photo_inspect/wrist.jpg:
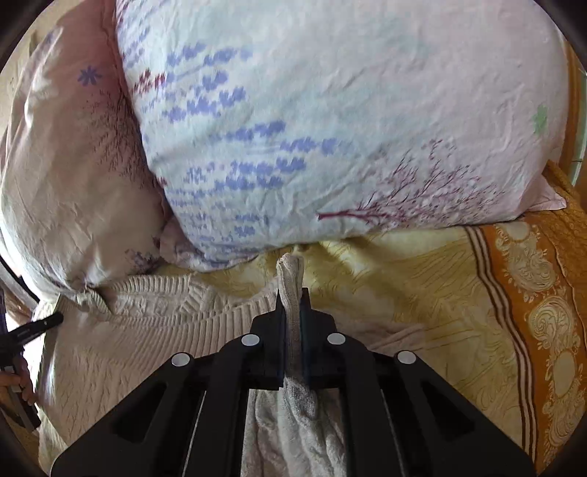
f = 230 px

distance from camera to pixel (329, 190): 13.1 cm
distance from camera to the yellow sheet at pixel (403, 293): 13.9 cm
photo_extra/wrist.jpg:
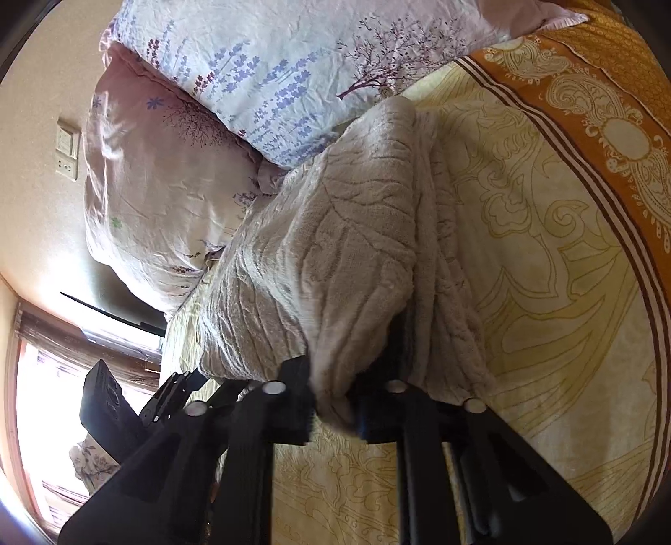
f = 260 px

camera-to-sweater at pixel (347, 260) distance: 10.0 cm
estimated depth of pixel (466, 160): 14.8 cm
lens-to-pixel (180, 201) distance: 31.5 cm
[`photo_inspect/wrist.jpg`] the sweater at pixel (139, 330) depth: 17.3 cm
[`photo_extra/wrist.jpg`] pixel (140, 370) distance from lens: 224.6 cm
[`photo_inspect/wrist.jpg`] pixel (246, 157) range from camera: 12.6 cm
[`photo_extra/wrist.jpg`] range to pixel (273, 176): 34.7 cm
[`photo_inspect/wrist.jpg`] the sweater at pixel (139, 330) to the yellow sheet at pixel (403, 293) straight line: 23.7 cm
